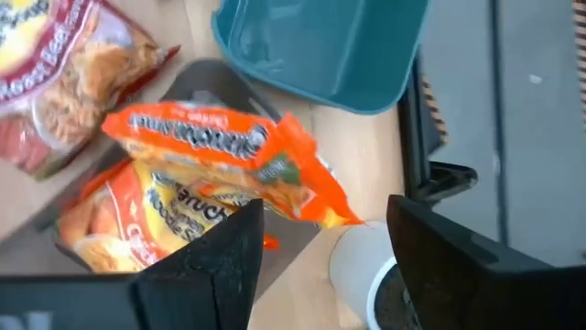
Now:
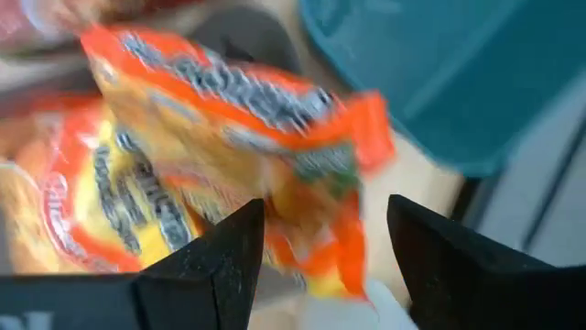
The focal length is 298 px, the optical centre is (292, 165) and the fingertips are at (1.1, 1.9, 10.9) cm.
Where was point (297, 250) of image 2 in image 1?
[294, 212]
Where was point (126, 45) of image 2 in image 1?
[134, 121]
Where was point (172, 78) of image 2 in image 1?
[173, 140]
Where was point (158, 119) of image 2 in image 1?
[174, 165]
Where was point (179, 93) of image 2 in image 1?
[181, 150]
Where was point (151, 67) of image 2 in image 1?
[157, 135]
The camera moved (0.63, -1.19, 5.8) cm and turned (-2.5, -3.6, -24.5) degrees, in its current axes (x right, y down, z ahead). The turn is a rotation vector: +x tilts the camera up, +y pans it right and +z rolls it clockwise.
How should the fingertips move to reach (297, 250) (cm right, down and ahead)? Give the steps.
Same point in image 1: (294, 212)
Lens distortion: small
Corrected for the turn = (294, 212) rotated by (2.5, 3.6, 24.5) degrees = (295, 200)
Shift in y = 200 - 250 = -50 px
Pixels from centre = 200 - 165 = 35 px
Depth = (focal length * move down - pixels from centre * move ahead) / shift = (298 * (-1.19) - 35 * 5.8) / (-50) = (-354.62 - 203) / (-50) = -557.62 / (-50) = 11.2 cm
Right of the camera = (x - centre x) * depth / focal length = (297 - 292) * 11.2 / 298 = 0.2 cm
Down from the camera = (y - centre y) * depth / focal length = (250 - 165) * 11.2 / 298 = 3.2 cm
Offset = (right, down, depth) - fingertips = (0.2, 3.2, 11.2) - (1.1, 1.9, 10.9) = (-0.9, 1.3, 0.3) cm
If I closed now, would that point be between the fingertips? maybe
